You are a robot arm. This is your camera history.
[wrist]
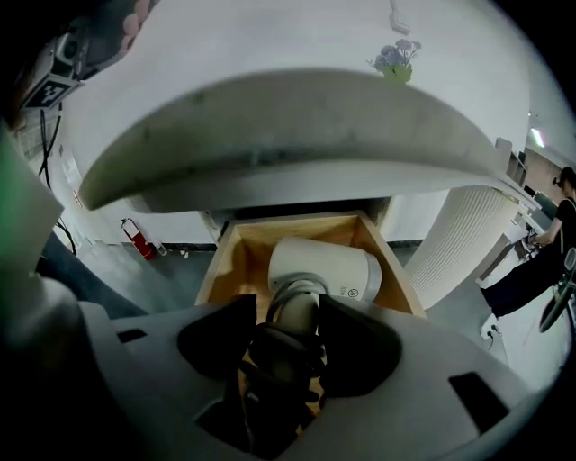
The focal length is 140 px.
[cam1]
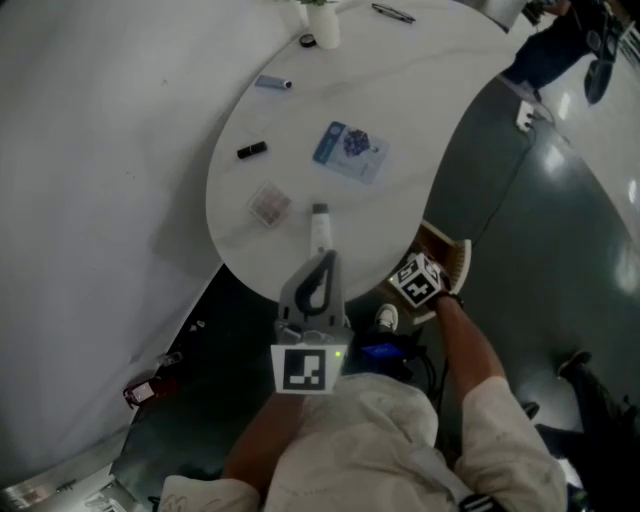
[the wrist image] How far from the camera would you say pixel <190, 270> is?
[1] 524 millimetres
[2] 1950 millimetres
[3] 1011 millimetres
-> 3
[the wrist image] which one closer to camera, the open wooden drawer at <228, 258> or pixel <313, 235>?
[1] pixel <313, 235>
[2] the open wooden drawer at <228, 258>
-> 2
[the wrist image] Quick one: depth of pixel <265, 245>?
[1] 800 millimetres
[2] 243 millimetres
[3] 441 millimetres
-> 2
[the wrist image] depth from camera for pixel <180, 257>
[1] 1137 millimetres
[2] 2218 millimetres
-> 1
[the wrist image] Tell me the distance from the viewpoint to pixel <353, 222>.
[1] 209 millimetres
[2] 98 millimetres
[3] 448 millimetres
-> 1
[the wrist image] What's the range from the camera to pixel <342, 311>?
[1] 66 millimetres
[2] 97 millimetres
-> 1
